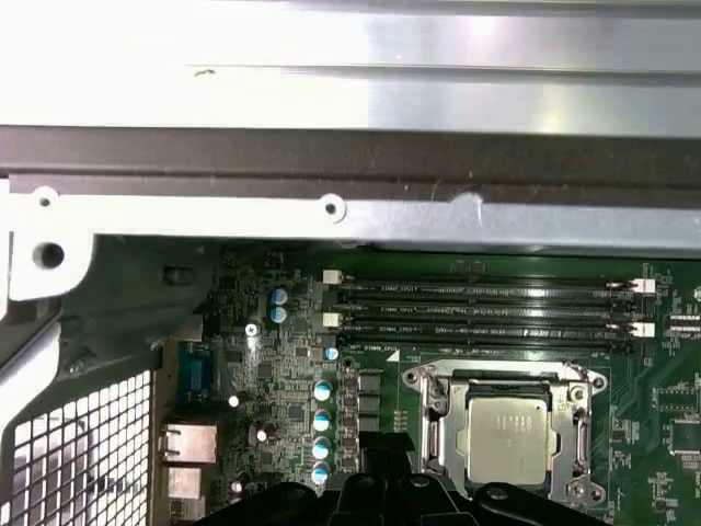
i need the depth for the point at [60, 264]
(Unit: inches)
The range from the camera to the point at [60, 264] is 3.0 inches.

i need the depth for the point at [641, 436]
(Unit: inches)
The range from the camera to the point at [641, 436] is 8.5 inches.

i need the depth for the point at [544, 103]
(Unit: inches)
The range from the camera to the point at [544, 103] is 9.8 inches.

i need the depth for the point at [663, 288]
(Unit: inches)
The range from the camera to the point at [663, 288] is 8.6 inches.

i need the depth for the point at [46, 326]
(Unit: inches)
The range from the camera to the point at [46, 326] is 3.6 inches.

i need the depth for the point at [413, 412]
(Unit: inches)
The range from the camera to the point at [413, 412] is 8.6 inches.

